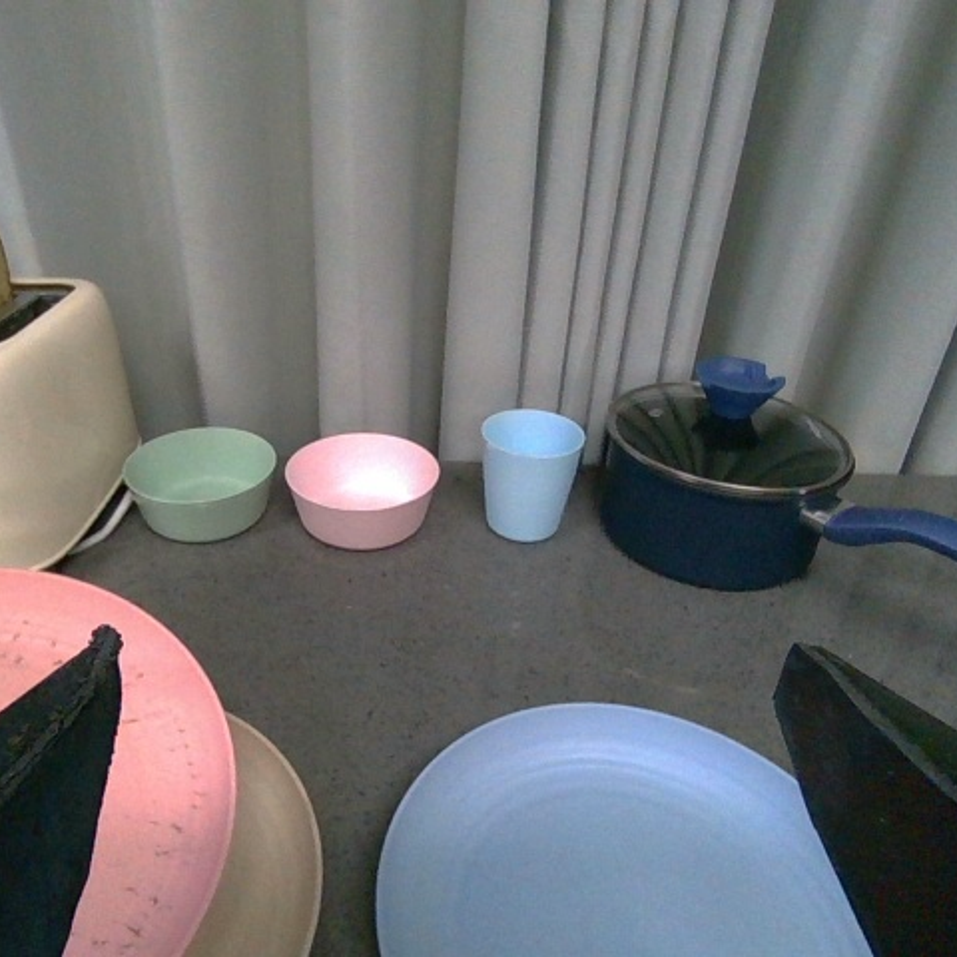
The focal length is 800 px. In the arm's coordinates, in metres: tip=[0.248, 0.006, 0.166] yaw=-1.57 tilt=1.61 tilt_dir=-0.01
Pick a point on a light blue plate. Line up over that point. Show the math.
Light blue plate: at (617, 840)
Spot straight below the gripper: below the image
Error right in the image ≈ 0.100 m
Error up in the image ≈ 0.179 m
Image right, in the arm's axes = (cos(yaw), sin(yaw)) = (cos(-1.57), sin(-1.57)) = (0.001, -1.000)
Image up, in the arm's axes = (-sin(yaw), cos(yaw)) = (1.000, 0.001)
Move = error right · image right + error up · image up = 0.100 · (0.001, -1.000) + 0.179 · (1.000, 0.001) = (0.179, -0.100) m
Goal = tip + move = (0.248, 0.006) + (0.179, -0.100) = (0.427, -0.094) m
Length of the move = √(0.179² + (-0.100)²) = 0.205 m
Lined up already (within 0.02 m)? 0.205 ≥ 0.02, so no
